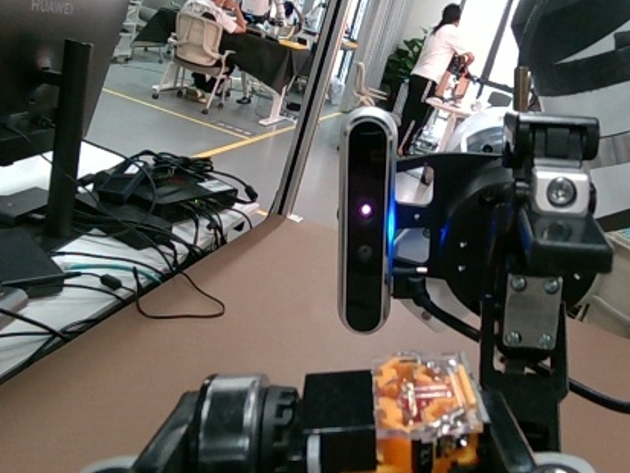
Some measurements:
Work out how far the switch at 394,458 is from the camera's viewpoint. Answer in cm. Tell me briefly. The switch at 394,458 sits 12.5 centimeters from the camera.
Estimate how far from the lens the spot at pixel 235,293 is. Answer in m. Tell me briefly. Measured from the camera, the spot at pixel 235,293 is 1.039 meters away.
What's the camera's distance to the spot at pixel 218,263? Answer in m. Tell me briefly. Looking through the camera, the spot at pixel 218,263 is about 1.132 meters away.
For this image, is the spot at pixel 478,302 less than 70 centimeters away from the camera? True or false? true
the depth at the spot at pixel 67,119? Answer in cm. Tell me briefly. The depth of the spot at pixel 67,119 is 99.9 centimeters.
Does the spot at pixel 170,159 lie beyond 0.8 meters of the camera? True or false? true
